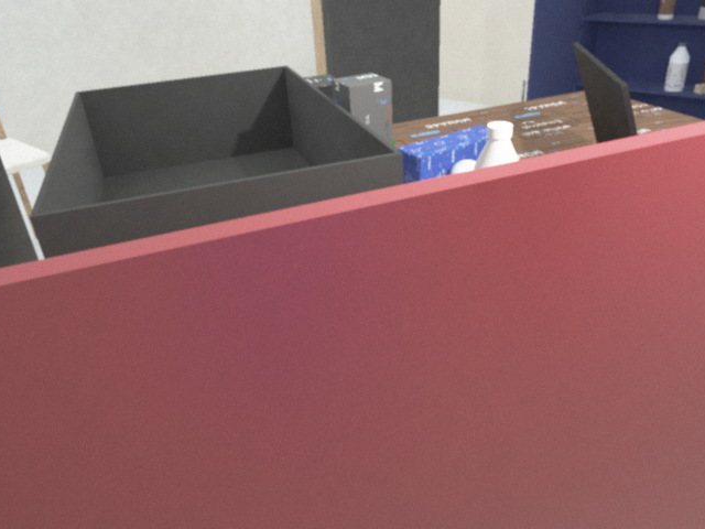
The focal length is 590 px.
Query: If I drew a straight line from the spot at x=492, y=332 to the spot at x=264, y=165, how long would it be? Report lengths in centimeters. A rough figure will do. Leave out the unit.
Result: 83
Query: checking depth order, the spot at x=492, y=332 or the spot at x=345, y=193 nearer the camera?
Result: spot at x=492, y=332
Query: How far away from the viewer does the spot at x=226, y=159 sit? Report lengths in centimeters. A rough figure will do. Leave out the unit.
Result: 121
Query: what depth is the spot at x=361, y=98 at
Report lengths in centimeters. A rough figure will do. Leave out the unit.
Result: 87
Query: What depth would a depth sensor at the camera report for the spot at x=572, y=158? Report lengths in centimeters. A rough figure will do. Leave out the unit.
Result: 38
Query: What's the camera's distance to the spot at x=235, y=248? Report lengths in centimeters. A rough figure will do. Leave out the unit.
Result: 32
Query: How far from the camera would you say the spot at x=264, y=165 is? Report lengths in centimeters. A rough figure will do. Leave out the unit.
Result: 117
